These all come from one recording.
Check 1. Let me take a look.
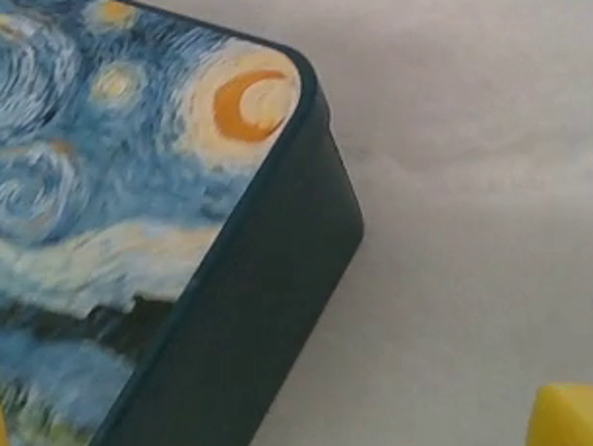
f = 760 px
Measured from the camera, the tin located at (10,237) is 16.9 cm away.
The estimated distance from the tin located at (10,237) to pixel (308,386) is 9.2 cm.
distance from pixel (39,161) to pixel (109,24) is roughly 4.1 cm
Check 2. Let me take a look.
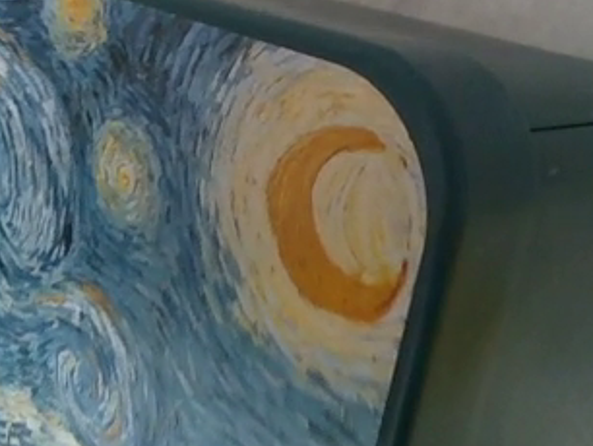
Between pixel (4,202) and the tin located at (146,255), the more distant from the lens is pixel (4,202).
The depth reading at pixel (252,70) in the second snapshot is 8.2 cm.
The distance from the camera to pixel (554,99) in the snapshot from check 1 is 23.1 cm.
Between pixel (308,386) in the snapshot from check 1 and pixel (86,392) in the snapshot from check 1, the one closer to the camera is pixel (86,392) in the snapshot from check 1.
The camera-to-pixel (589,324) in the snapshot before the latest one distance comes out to 20.3 cm.
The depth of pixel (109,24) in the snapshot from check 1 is 18.9 cm.
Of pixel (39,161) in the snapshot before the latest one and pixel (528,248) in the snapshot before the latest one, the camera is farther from pixel (528,248) in the snapshot before the latest one.
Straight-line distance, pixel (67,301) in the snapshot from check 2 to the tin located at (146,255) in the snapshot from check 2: 2.4 cm.
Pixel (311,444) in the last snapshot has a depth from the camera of 8.6 cm.
